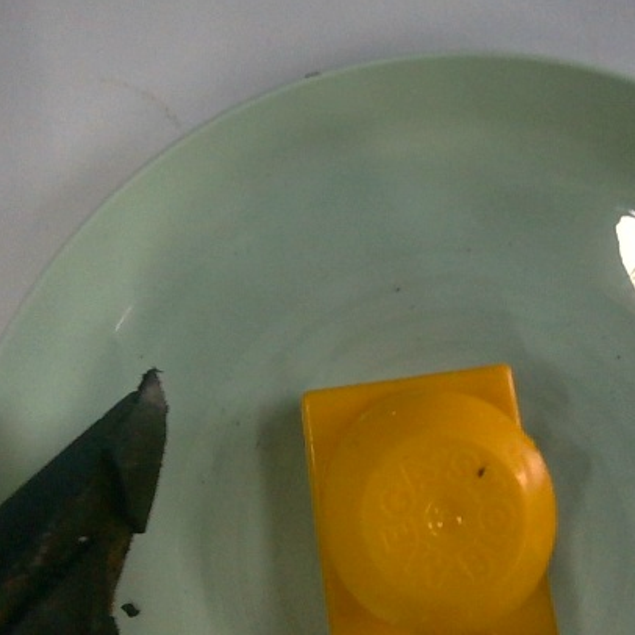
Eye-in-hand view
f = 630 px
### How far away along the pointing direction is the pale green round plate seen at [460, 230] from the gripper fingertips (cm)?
4.2

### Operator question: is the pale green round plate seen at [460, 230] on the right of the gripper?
Yes.

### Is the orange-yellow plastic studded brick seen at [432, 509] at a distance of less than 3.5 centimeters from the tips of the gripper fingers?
Yes.

